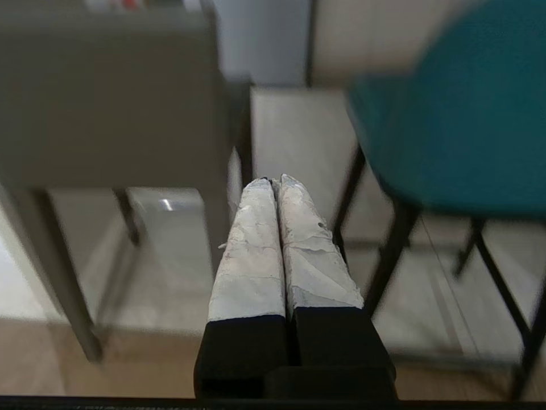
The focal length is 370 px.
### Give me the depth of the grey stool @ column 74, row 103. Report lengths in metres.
About 0.468 metres

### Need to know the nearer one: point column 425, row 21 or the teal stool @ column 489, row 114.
The teal stool @ column 489, row 114

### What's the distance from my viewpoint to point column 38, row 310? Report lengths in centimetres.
About 98.8 centimetres

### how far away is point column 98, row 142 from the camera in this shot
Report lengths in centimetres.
About 50.6 centimetres

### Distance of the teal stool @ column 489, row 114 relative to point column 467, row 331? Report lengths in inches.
About 30.8 inches

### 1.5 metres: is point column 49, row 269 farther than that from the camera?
No

